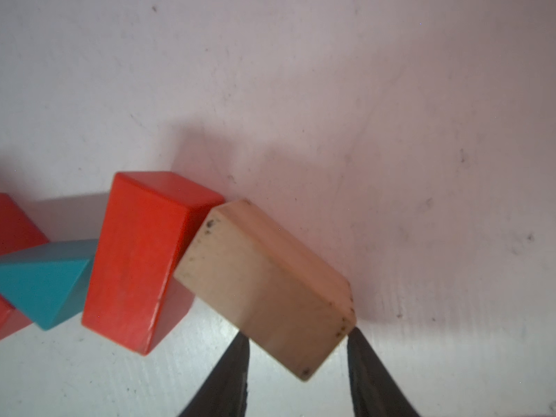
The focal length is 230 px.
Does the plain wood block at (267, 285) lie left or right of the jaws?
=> Left
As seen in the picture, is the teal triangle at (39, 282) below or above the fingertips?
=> Above
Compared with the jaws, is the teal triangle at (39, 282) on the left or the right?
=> Left
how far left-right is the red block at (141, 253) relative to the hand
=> Left 0.057 meters
